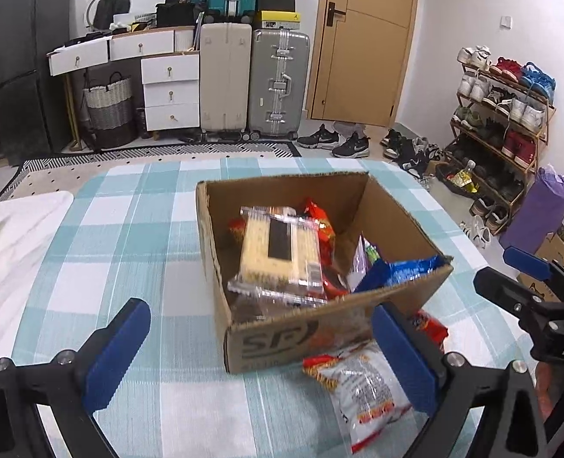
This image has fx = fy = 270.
Of the surface at (291, 164) and the blue snack bag at (398, 271), the shallower in depth is the blue snack bag at (398, 271).
Depth comparison of the surface at (452, 172) and the cardboard box at (312, 334): the farther is the surface at (452, 172).
Comparing the surface at (373, 129) and the surface at (186, 207), the smaller distance from the camera belongs to the surface at (186, 207).
Relative to the camera, the surface at (196, 145) sits at a depth of 178.0 cm.
